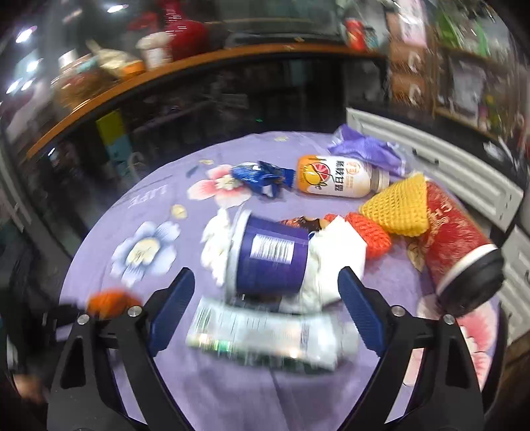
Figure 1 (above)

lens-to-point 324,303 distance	6 in
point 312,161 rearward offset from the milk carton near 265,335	6 in
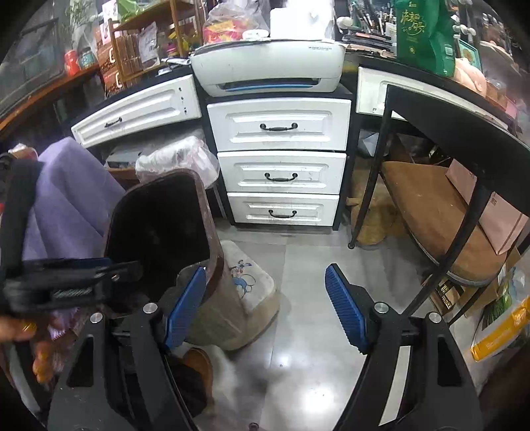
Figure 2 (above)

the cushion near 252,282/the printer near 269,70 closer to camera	The printer
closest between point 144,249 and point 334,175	Point 144,249
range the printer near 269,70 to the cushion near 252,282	22 in
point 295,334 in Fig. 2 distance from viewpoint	24 in
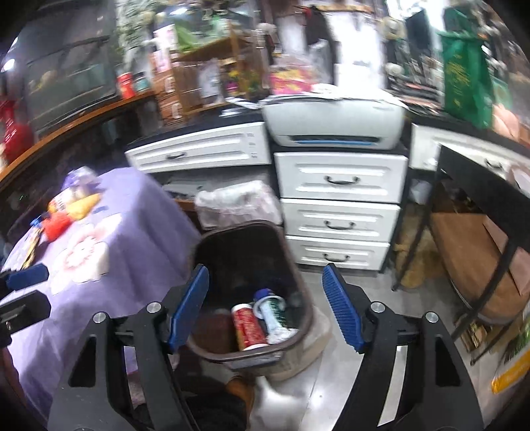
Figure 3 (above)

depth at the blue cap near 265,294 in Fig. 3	22 in
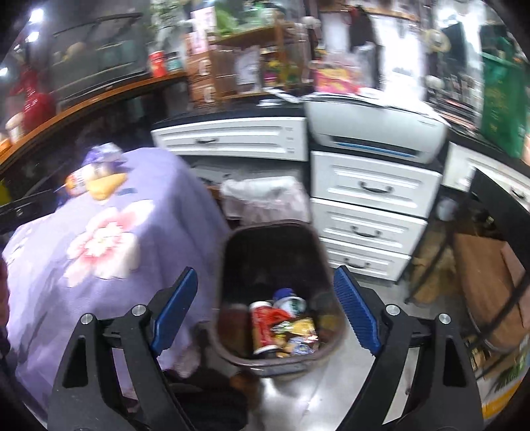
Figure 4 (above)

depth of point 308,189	28 in
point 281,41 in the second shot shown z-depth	14 in
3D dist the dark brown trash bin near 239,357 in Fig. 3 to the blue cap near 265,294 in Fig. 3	14 in
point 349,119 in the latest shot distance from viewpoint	18 in
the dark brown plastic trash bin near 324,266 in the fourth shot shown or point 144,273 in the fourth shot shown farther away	The dark brown plastic trash bin near 324,266 in the fourth shot shown
